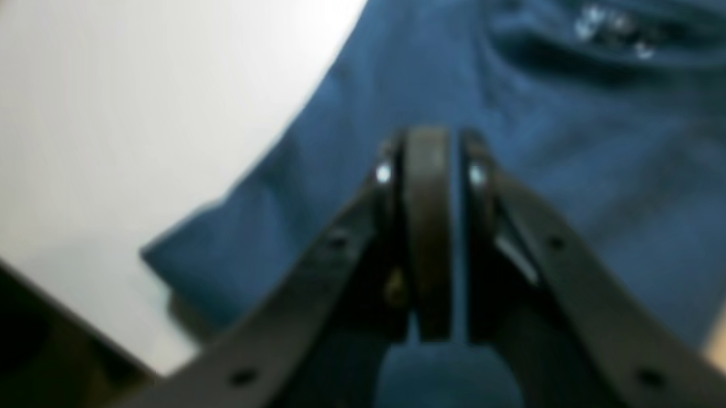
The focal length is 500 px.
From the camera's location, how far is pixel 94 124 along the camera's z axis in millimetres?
273

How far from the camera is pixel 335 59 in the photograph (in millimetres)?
247

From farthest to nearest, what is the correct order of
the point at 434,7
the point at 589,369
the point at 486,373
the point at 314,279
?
1. the point at 434,7
2. the point at 486,373
3. the point at 314,279
4. the point at 589,369

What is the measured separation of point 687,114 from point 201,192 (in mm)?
224

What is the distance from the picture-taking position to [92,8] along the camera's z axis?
29.2 centimetres

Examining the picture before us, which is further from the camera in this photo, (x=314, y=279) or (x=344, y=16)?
(x=344, y=16)

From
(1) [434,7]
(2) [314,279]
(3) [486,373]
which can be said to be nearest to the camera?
(2) [314,279]

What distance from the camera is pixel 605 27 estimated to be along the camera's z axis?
220 mm

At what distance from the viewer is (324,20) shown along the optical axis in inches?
10.29

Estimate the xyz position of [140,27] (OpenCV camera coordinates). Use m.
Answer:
(-0.112, -0.091, 0.282)

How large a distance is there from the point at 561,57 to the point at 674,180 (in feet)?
0.236

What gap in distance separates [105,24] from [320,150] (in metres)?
0.146

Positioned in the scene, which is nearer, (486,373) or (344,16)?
(486,373)

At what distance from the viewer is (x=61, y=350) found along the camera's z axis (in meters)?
1.035

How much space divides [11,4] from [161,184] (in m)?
0.144

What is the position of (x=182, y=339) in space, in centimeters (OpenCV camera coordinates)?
(-7.6, 5.8, 23.3)

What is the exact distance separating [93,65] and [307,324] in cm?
26.3

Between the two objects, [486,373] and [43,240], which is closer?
[486,373]

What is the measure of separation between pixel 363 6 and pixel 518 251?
204 mm

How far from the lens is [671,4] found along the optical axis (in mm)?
213

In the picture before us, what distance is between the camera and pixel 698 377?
0.167ft

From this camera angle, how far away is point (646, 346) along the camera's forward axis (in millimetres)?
56

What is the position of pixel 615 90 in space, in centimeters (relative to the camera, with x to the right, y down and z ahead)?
(11.2, -5.1, 20.9)
